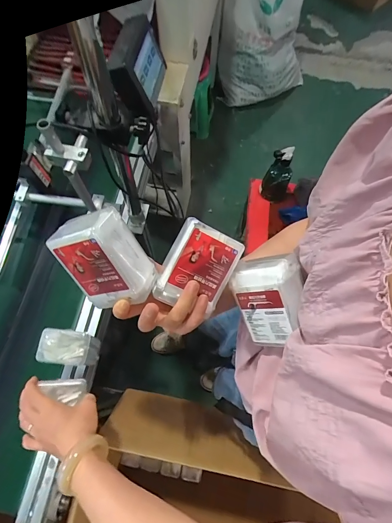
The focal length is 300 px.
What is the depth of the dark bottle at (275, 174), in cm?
84.1
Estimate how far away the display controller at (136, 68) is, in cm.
49.2
